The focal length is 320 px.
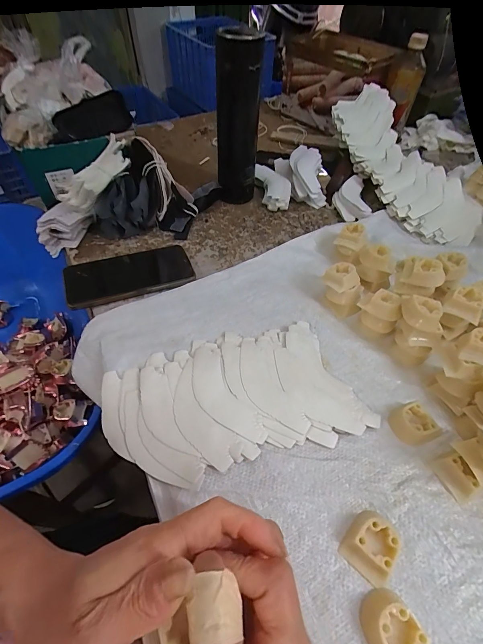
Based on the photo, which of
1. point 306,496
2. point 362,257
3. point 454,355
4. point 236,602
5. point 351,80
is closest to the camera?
point 236,602

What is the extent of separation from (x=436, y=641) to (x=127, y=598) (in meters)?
0.231

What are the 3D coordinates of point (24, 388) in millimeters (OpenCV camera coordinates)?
(-323, 99, 473)

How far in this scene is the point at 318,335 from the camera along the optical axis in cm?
38.8

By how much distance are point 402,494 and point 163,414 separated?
22.6cm

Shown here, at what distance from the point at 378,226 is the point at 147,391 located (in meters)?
0.443

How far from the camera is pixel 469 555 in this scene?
25.4 cm

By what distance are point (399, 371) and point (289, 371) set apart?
0.426 feet

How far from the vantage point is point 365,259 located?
0.433 metres

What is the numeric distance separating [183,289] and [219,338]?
0.094 metres

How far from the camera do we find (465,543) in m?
0.259

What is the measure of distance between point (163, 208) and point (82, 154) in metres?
0.146

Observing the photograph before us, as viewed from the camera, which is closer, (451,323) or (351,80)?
(451,323)

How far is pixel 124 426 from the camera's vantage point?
30.7cm

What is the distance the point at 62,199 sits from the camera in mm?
457

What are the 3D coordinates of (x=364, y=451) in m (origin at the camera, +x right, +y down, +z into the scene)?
(0.116, 0.123, 0.301)

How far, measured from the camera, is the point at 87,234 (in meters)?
0.484

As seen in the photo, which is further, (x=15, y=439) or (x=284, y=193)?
(x=284, y=193)

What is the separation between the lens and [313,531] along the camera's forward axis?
0.858 feet

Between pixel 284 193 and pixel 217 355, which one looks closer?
pixel 217 355

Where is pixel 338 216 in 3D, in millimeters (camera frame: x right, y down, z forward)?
(174, -189, 568)

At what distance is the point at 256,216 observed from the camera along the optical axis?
55.2 centimetres

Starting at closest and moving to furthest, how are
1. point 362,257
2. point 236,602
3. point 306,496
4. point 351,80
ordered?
point 236,602, point 306,496, point 362,257, point 351,80
